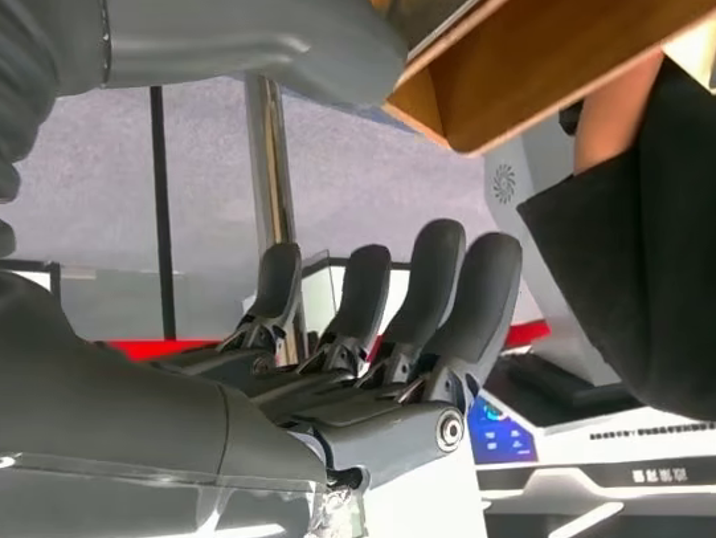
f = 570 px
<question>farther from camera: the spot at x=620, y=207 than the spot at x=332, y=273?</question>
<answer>nope</answer>
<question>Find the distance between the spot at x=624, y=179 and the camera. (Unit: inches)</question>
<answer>24.6 inches</answer>
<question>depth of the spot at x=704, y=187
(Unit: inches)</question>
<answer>22.4 inches</answer>
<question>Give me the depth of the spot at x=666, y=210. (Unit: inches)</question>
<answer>23.4 inches</answer>
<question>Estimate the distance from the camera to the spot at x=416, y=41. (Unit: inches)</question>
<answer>5.3 inches</answer>
